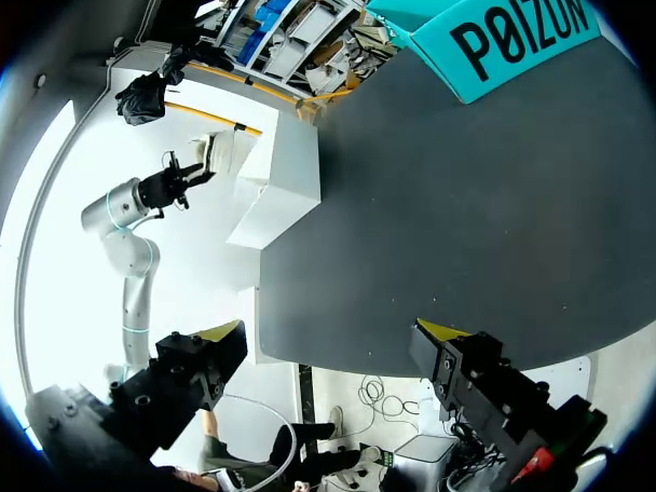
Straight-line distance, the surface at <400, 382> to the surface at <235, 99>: 2586 mm.
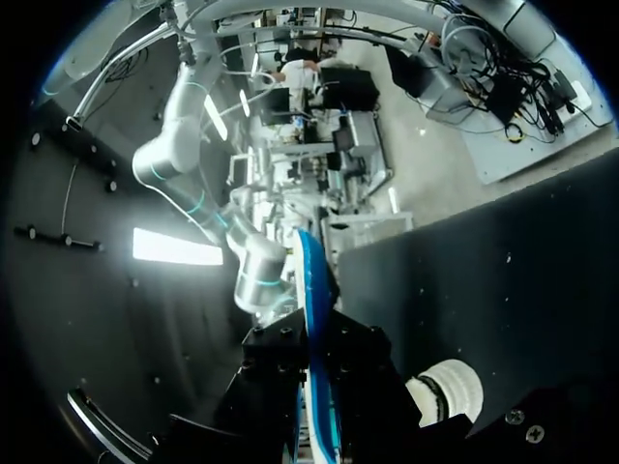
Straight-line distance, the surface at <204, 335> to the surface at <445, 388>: 4240 mm.
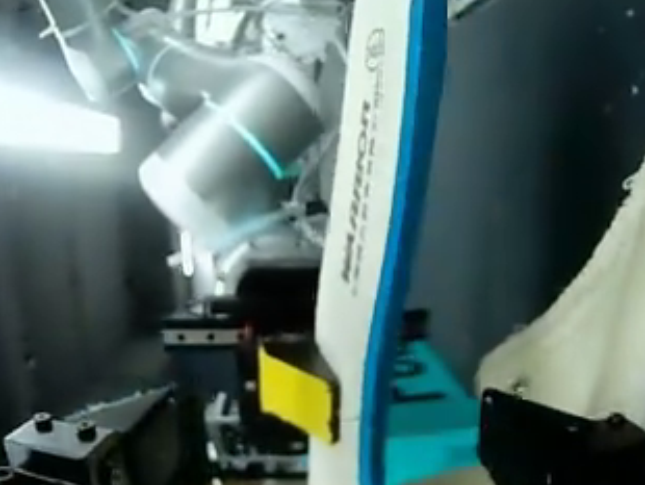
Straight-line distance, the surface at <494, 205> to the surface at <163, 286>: 5159 mm.
